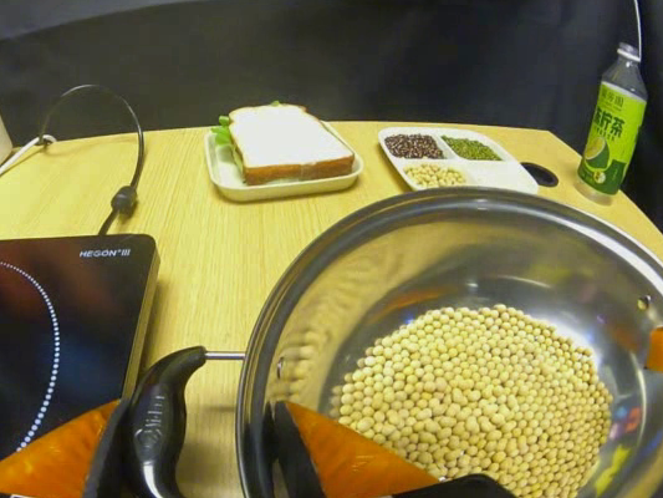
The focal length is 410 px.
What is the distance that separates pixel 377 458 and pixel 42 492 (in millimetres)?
94

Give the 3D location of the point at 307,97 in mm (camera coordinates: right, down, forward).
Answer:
(-25, -256, 560)

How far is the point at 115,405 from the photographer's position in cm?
12.2

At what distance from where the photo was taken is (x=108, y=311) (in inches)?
6.75

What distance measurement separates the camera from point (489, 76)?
1.898 ft

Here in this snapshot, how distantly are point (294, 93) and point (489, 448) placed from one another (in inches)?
21.63

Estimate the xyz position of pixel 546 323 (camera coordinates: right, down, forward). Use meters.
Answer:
(0.151, 0.055, 0.239)

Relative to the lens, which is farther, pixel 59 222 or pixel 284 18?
pixel 284 18

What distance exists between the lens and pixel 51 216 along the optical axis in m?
0.30

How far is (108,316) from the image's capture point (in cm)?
17.0

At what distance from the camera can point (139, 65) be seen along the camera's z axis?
0.46 m

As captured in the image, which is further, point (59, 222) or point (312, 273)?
point (59, 222)

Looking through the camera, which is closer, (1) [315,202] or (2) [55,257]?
(2) [55,257]

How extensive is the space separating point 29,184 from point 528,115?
0.80 metres

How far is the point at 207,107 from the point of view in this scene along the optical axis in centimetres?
52.7

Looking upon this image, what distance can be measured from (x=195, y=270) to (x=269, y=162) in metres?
0.13

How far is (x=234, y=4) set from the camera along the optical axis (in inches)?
17.28
